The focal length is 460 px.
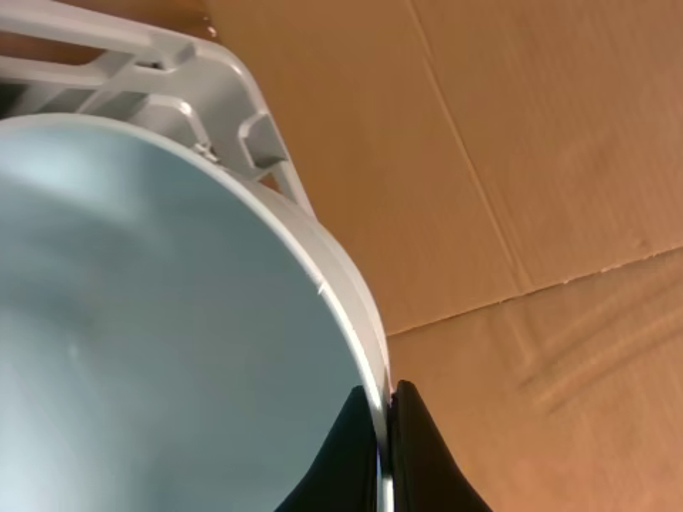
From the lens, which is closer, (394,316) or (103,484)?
(103,484)

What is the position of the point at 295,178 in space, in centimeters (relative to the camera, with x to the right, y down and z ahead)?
(-2.6, -4.5, 26.8)

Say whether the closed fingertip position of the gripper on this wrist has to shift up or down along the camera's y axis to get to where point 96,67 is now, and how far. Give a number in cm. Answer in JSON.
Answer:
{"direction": "up", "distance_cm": 11.9}

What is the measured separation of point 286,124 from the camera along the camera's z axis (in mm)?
424

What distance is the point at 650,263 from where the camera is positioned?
0.321 metres

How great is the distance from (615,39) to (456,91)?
0.112 metres

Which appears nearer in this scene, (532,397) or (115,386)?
(115,386)

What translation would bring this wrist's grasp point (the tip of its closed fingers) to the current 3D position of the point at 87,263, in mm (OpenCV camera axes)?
(-79, -32, 42)

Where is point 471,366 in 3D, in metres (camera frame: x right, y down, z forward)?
(0.116, 0.098, 0.404)

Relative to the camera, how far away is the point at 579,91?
31.3 cm

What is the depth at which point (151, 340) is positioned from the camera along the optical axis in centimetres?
14.4

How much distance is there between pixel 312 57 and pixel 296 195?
0.621 ft

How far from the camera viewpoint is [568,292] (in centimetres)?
35.2

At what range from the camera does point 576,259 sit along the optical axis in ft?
1.124

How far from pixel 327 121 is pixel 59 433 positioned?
321mm

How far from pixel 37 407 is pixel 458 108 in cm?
32.1

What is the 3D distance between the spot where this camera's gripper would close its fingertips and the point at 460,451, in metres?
0.384

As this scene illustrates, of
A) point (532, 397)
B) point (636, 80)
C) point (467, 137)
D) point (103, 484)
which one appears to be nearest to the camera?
point (103, 484)

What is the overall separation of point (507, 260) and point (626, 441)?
0.179 meters

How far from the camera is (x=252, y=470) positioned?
14.0 centimetres

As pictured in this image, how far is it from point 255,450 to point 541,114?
302 mm

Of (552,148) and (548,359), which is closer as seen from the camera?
(552,148)

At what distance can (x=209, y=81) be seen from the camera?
261mm

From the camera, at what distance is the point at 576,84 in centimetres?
31.2

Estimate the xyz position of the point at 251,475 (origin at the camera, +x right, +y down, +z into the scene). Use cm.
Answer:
(-2.7, 6.6, 14.0)

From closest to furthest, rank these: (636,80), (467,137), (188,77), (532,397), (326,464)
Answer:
(326,464)
(188,77)
(636,80)
(467,137)
(532,397)

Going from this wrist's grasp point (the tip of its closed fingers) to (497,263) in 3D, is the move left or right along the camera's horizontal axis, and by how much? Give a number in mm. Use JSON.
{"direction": "right", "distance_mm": 122}
